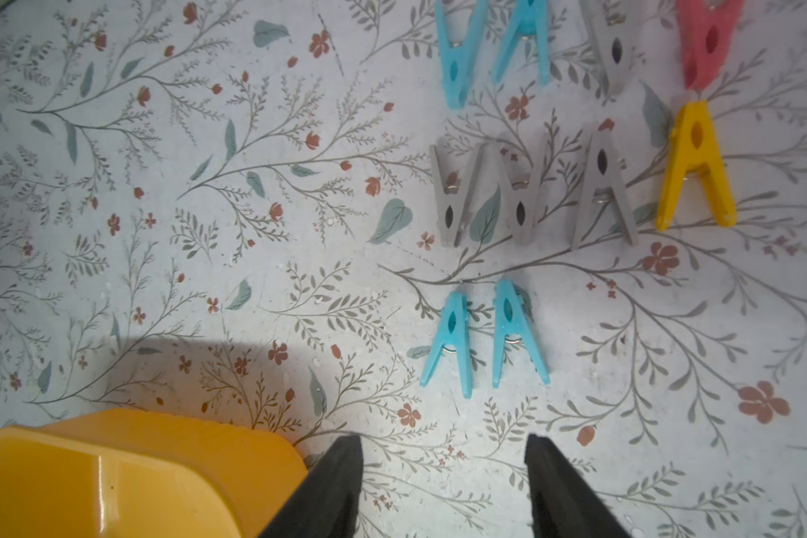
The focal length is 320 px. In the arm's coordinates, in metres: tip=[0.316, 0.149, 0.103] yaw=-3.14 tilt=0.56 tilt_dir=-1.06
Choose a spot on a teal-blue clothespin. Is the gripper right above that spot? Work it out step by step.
Teal-blue clothespin: pixel (453, 322)
Where the gripper would land: (490, 374)
Gap right in the image ≈ -0.021 m
Gap up in the image ≈ 0.027 m
Image right, in the arm's axes = (cos(yaw), sin(yaw)) = (cos(-3.14), sin(-3.14)) = (-1.000, -0.002)
Image up, in the arm's axes = (-sin(yaw), cos(yaw)) = (0.002, -1.000)
Move = gap right × image right + gap up × image up = -0.021 × (-1.000, -0.002) + 0.027 × (0.002, -1.000) = (0.021, -0.027) m
Goal = tip + move = (0.316, 0.149) + (0.021, -0.027) = (0.337, 0.122) m
Distance to move = √(0.021² + (-0.027)²) = 0.034 m
Lined up (within 0.02 m)? 0.034 ≥ 0.02, so no
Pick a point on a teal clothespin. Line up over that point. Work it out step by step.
Teal clothespin: pixel (522, 24)
Where the gripper would land: (490, 374)
Gap right in the image ≈ 0.018 m
Gap up in the image ≈ 0.178 m
Image right, in the arm's axes = (cos(yaw), sin(yaw)) = (cos(-3.14), sin(-3.14)) = (-1.000, -0.002)
Image up, in the arm's axes = (-sin(yaw), cos(yaw)) = (0.002, -1.000)
Move = gap right × image right + gap up × image up = 0.018 × (-1.000, -0.002) + 0.178 × (0.002, -1.000) = (-0.018, -0.178) m
Goal = tip + move = (0.316, 0.149) + (-0.018, -0.178) = (0.298, -0.029) m
Distance to move = √((-0.018)² + (-0.178)²) = 0.179 m
Lined up before the move (within 0.02 m)? 0.179 ≥ 0.02, so no
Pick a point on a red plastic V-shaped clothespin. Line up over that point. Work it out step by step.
Red plastic V-shaped clothespin: pixel (707, 24)
Where the gripper would land: (490, 374)
Gap right in the image ≈ 0.099 m
Gap up in the image ≈ 0.159 m
Image right, in the arm's axes = (cos(yaw), sin(yaw)) = (cos(-3.14), sin(-3.14)) = (-1.000, -0.002)
Image up, in the arm's axes = (-sin(yaw), cos(yaw)) = (0.002, -1.000)
Move = gap right × image right + gap up × image up = 0.099 × (-1.000, -0.002) + 0.159 × (0.002, -1.000) = (-0.099, -0.159) m
Goal = tip + move = (0.316, 0.149) + (-0.099, -0.159) = (0.217, -0.010) m
Distance to move = √((-0.099)² + (-0.159)²) = 0.187 m
Lined up before the move (within 0.02 m)? 0.187 ≥ 0.02, so no
